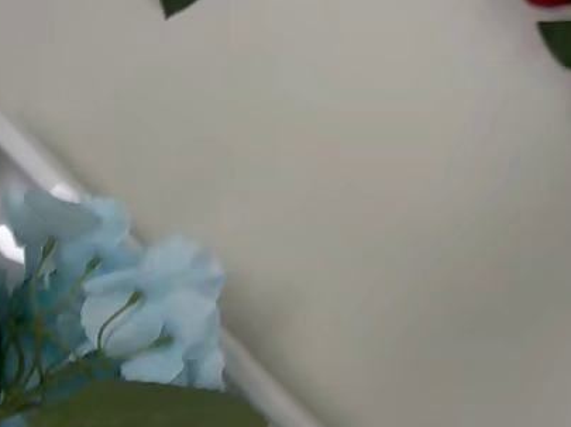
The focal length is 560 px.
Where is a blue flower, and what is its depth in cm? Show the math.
Position in the image: (168, 314)
Edges: (81, 312), (217, 312)
Apparent size = 217 - 81 = 136 px
True size ~ 5.9 cm
Depth = focal length * true size / apparent size = 560 * 5.9 / 136 = 24.3 cm
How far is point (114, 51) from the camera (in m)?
0.352
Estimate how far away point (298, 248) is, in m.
0.351
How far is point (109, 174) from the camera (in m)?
0.339
